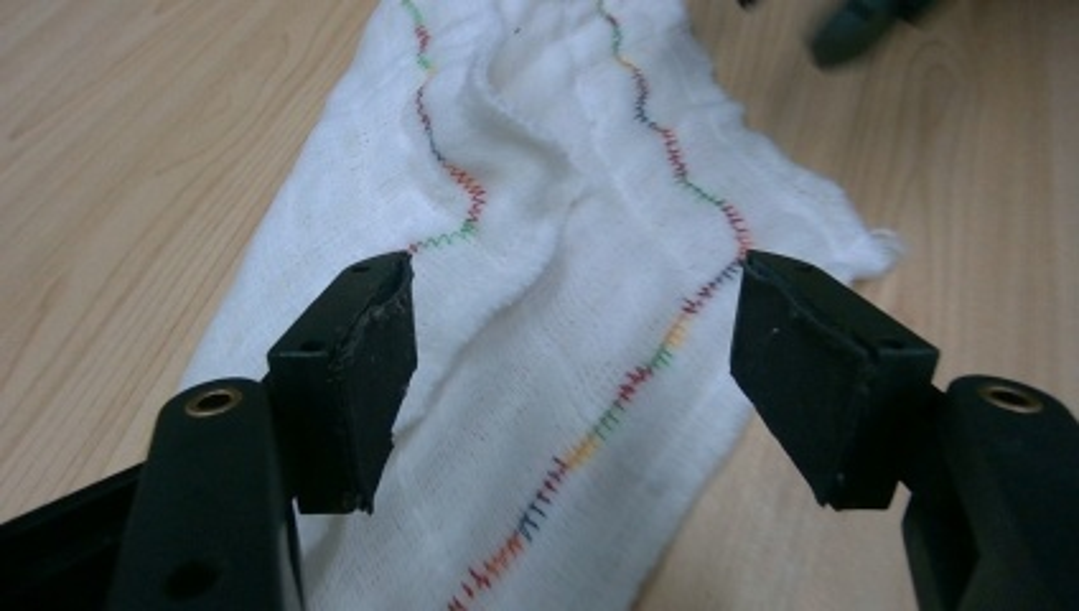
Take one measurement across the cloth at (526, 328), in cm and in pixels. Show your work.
Physical size ≈ 15.2 cm
Edge pixels: (300, 156), (711, 469)
Size in the image = √((711 - 300)² + (469 - 156)²) = 517 px
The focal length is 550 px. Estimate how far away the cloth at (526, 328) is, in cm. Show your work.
Distance from the camera = focal length · physical size / size in the image = 550 · 15.2 / 517 = 16.2 cm
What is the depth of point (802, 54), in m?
0.20
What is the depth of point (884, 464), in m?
0.07
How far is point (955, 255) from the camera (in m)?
0.16
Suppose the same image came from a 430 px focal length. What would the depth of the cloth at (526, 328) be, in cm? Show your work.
Distance from the camera = focal length · physical size / size in the image = 430 · 15.2 / 517 = 12.6 cm
